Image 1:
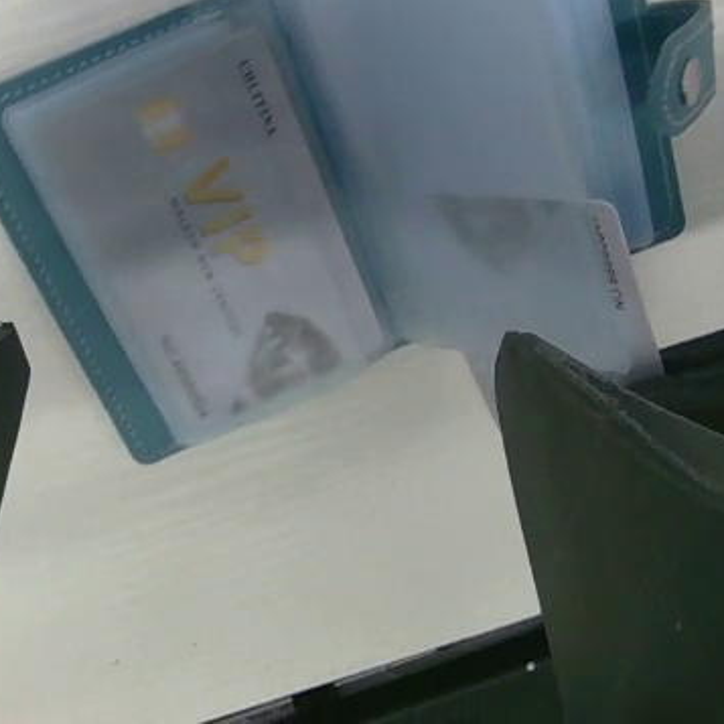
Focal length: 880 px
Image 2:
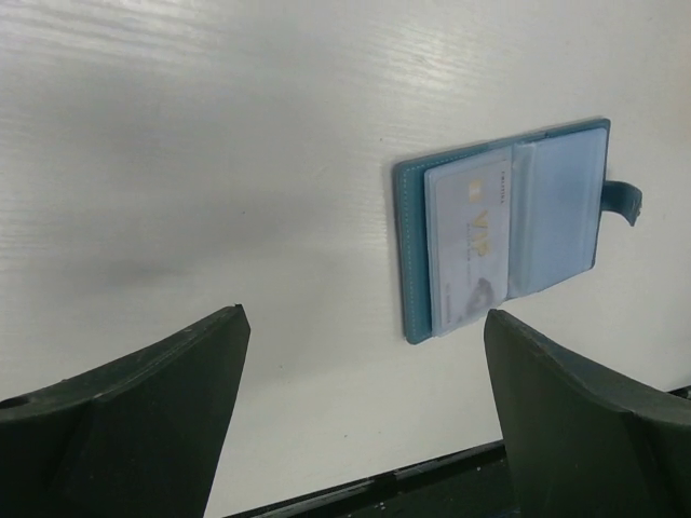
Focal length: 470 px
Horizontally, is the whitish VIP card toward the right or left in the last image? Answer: right
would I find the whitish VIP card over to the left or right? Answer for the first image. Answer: left
